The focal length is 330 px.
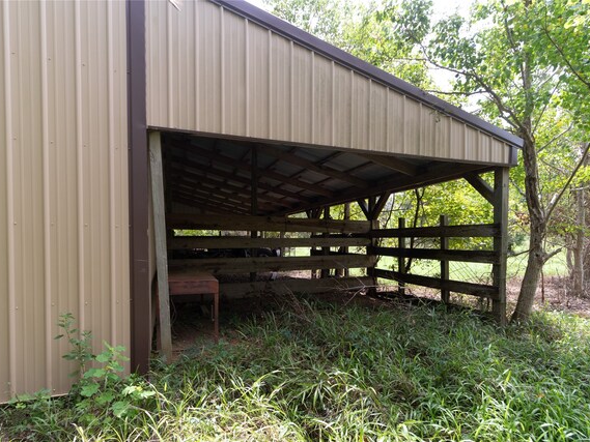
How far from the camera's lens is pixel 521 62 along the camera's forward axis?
192 inches

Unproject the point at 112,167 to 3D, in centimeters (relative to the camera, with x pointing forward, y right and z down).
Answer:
(281, -158, -47)

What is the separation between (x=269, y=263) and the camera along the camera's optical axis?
20.1 feet

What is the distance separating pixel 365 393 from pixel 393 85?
338 centimetres

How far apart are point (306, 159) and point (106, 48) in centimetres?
379

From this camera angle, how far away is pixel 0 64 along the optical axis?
249 centimetres

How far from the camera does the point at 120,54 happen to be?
2823 mm

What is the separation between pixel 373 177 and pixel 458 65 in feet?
7.99

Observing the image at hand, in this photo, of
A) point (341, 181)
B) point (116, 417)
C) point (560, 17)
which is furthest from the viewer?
point (341, 181)

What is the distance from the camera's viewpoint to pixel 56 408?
2470 mm

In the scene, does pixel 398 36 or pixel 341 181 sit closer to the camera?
pixel 398 36

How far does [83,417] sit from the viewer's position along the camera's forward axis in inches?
88.4

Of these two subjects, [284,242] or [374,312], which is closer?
[374,312]

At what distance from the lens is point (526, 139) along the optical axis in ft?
17.6

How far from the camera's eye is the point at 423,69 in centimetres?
676

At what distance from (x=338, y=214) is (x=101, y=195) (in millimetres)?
11711

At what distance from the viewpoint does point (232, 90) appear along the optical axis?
10.7ft

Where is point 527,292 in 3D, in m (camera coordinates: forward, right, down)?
(5.04, 3.44, 1.06)

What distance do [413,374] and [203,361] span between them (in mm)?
1945

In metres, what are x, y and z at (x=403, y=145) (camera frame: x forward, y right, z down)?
(4.13, 1.34, -0.93)

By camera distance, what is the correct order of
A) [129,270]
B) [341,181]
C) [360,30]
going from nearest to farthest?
[129,270]
[341,181]
[360,30]

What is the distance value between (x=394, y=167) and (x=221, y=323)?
3.68m
